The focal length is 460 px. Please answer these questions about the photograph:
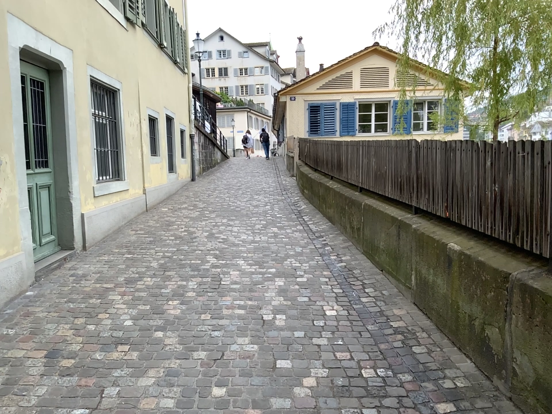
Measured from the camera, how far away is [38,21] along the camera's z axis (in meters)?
4.81

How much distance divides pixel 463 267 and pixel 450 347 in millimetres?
567

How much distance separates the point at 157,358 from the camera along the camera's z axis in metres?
2.91

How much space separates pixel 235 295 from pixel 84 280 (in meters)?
1.49

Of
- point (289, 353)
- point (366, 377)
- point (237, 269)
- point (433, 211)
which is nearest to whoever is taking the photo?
point (366, 377)

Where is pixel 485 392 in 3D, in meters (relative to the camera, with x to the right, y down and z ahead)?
(1.18, 1.02, 2.53)

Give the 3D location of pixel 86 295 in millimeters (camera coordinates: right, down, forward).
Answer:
(-1595, 760, 3955)

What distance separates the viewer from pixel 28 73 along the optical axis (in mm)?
4555

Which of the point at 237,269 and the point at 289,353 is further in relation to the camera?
the point at 237,269

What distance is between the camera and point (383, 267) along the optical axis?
458 cm

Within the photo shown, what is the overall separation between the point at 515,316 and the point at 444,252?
87 centimetres

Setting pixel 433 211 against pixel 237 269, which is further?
pixel 237 269

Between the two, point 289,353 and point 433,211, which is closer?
point 289,353

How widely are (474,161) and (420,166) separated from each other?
88 centimetres

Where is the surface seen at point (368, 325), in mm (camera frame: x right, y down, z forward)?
(729, 886, 3436)

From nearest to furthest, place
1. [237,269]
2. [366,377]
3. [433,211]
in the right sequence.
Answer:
[366,377] → [433,211] → [237,269]

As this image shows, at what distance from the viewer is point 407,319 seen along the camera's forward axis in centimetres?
352

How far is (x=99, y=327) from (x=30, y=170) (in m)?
2.01

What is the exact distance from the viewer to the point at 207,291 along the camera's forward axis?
4.17 meters

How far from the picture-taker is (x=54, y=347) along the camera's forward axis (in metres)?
3.00

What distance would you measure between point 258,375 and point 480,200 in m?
1.73

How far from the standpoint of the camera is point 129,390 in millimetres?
2543

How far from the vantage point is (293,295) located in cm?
409
